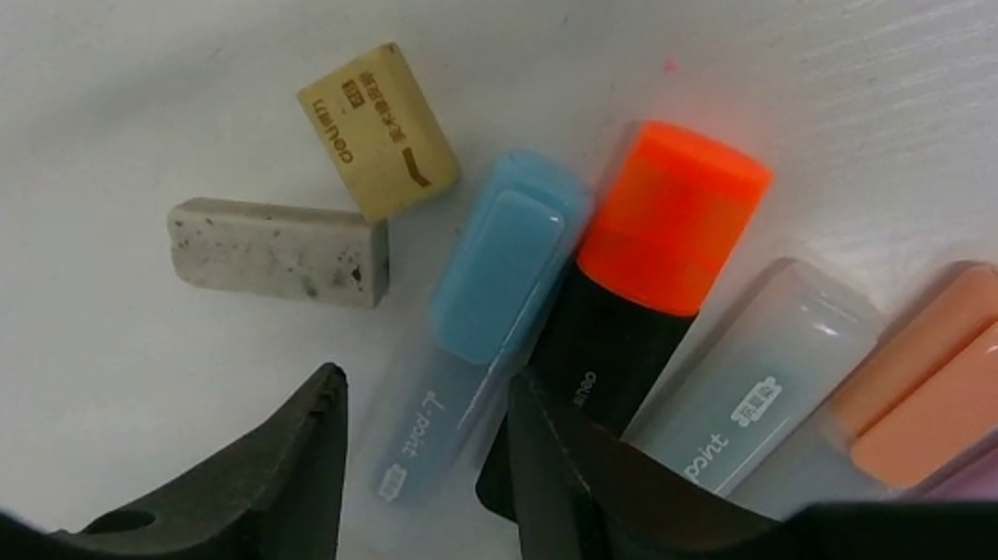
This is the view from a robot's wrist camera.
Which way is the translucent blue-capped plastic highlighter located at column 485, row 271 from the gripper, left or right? right
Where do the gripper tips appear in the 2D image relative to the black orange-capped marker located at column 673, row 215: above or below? below
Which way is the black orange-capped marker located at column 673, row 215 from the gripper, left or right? right
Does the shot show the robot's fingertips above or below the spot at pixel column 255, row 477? above
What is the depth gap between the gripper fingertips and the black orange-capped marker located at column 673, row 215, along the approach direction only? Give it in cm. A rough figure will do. 2 centimetres
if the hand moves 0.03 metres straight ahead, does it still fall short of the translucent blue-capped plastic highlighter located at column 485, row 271 no
